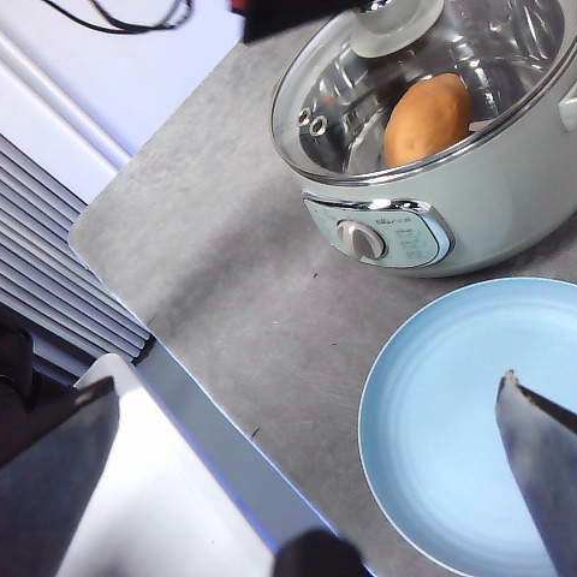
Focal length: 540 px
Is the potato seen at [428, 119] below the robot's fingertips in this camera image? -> No
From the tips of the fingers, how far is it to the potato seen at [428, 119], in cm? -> About 32.2 cm
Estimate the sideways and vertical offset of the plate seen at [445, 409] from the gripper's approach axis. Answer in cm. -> Right: 9.6 cm, down: 14.8 cm
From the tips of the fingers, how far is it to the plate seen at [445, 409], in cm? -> About 27.5 cm
